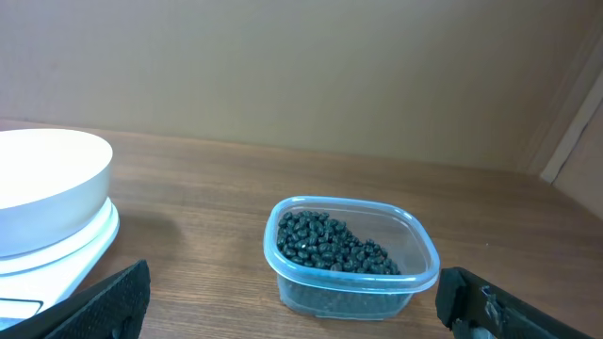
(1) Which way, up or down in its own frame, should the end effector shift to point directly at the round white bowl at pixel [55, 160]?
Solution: down
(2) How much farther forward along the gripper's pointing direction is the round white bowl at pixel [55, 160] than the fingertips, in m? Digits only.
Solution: 0.254
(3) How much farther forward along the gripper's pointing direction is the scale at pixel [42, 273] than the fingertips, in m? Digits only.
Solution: 0.133
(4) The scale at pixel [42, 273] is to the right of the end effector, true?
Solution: Nope
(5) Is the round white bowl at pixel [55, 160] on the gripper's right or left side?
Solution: left
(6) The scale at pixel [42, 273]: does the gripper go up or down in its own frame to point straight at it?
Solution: down
